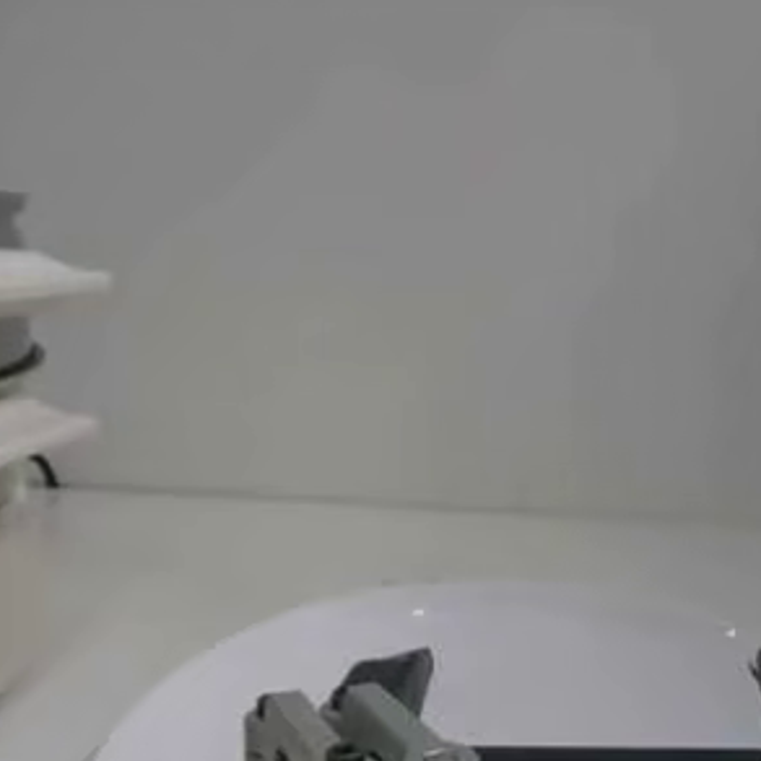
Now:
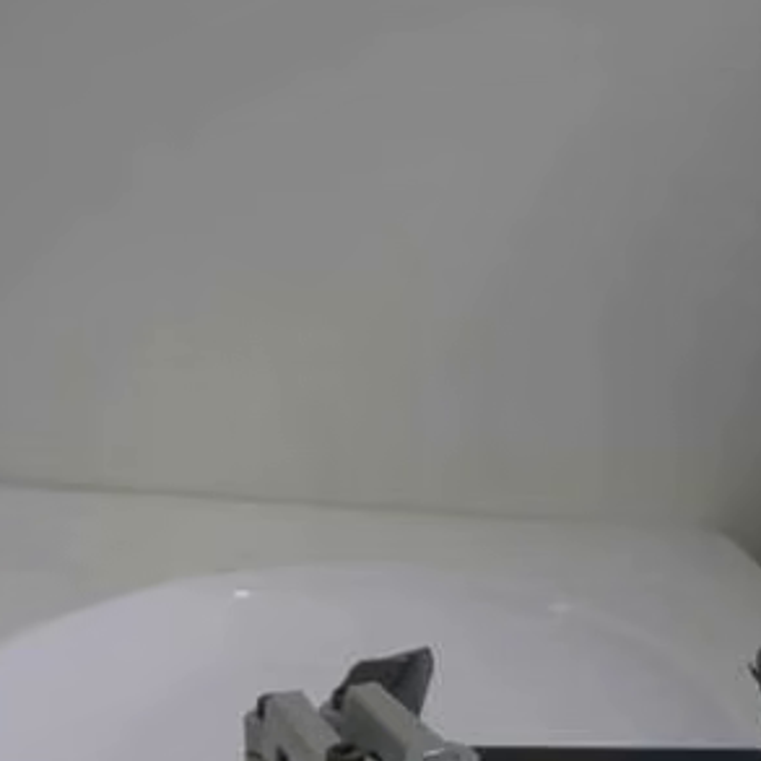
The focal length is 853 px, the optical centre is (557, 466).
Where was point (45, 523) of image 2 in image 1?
[195, 537]
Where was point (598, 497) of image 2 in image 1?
[726, 502]
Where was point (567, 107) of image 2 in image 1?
[692, 105]
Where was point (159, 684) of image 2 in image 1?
hidden
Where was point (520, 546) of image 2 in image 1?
[650, 555]
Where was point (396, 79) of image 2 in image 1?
[518, 87]
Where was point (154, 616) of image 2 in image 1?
[309, 637]
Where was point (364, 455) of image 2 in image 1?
[491, 464]
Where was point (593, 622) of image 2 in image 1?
[739, 641]
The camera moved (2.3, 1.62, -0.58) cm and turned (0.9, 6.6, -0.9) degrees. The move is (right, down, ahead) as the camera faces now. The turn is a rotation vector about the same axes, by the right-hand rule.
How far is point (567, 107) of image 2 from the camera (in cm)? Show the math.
Same point in image 1: (692, 105)
Lens distortion: small
Without the rotation = (692, 105) rotated by (-0.9, -6.6, 0.9) degrees = (598, 126)
Shift in x = 598 - 567 = 31 px
Pixels from centre = 598 - 557 = 41 px
Depth = (focal length × move right - pixels from centre × move ahead) / shift = (853 × 2.3 - 41 × (-0.58)) / 31 = (1961.9 - (-23.78)) / 31 = 1985.68 / 31 = 64.1 cm
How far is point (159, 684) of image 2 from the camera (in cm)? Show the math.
Same point in image 1: hidden, so can't triangulate
Depth by eye ≈ 38.5 cm
